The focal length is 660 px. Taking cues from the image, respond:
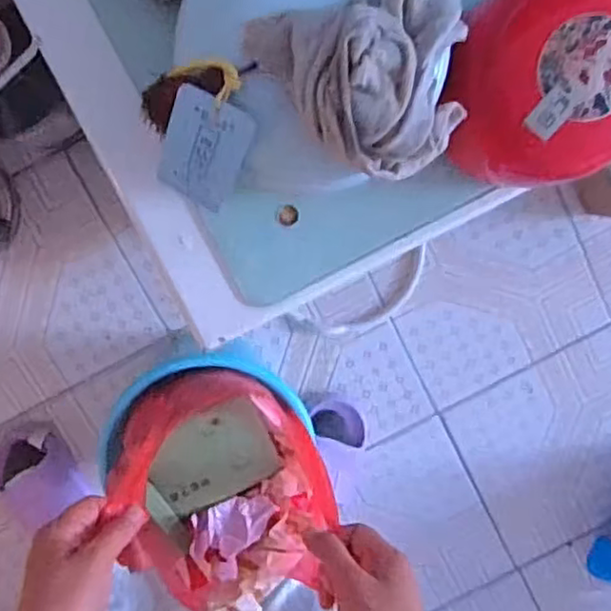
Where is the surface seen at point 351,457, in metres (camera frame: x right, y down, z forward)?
(0.065, 0.226, 0.992)

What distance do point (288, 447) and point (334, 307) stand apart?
1.159ft

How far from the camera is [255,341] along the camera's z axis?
96.1cm

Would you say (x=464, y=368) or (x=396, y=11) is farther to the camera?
(x=464, y=368)

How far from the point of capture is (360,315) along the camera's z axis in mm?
961

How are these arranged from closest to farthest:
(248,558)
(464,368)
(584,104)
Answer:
(584,104) < (248,558) < (464,368)

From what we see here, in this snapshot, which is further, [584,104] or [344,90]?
[584,104]

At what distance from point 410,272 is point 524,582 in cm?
53.8

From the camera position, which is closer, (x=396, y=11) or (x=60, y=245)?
(x=396, y=11)

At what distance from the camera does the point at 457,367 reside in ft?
3.281

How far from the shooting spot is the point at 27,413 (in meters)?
0.919

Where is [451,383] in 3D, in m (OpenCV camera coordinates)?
(0.214, 0.116, 1.005)

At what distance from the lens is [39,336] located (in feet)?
2.973

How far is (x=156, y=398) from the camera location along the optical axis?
0.678 meters

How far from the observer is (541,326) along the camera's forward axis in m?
1.003

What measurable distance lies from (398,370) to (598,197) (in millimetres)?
373

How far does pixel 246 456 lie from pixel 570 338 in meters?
0.607

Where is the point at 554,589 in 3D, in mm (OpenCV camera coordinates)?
(391, 452, 1087)

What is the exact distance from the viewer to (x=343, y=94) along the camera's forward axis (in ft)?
1.159

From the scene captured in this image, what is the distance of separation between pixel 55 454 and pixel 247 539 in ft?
1.400

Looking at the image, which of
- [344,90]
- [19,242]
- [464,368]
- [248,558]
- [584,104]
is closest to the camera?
[344,90]

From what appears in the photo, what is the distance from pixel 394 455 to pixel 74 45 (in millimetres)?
753

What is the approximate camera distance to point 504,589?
3.543 feet
